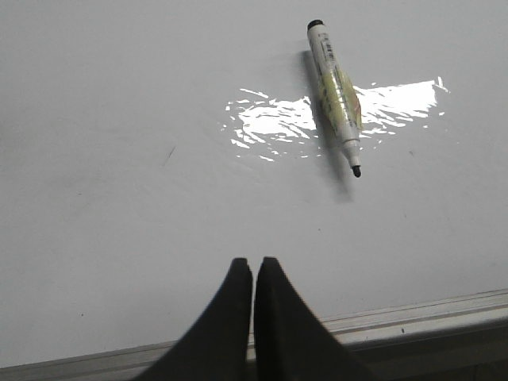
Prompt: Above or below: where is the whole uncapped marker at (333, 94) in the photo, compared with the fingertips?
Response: above

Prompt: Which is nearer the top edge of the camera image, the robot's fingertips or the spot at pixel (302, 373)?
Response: the robot's fingertips

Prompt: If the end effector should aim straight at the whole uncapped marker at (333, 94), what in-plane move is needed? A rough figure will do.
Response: 61 mm to the right, 26 mm up

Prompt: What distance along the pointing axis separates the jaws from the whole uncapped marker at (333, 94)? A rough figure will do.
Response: 190 mm

